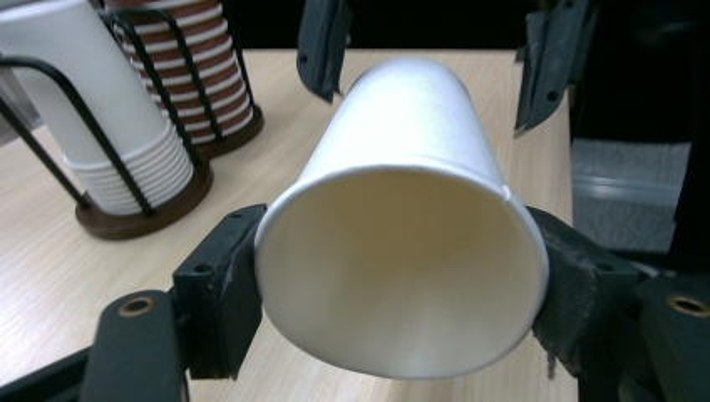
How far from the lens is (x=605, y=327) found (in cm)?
6.2

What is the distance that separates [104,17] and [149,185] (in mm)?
116

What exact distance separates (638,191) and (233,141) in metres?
1.105

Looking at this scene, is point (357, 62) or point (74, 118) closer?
point (74, 118)

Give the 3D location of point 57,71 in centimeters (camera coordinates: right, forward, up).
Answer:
(-16.1, 19.6, 7.1)

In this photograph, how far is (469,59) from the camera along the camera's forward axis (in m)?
0.416

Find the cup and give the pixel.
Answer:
(402, 252)

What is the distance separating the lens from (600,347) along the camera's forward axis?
2.50 inches

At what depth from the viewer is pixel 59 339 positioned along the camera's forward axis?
0.685ft

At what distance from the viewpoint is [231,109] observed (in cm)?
33.3

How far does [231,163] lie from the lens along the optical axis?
327 mm

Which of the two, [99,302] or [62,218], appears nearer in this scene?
[99,302]

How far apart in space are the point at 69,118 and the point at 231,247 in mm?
219

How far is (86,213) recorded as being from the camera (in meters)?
0.278

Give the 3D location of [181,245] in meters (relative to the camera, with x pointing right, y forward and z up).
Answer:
(-0.122, 0.255, -0.031)

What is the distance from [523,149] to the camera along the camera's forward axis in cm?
28.1

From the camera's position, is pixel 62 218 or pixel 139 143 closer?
pixel 139 143

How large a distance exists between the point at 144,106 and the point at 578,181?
112.7cm
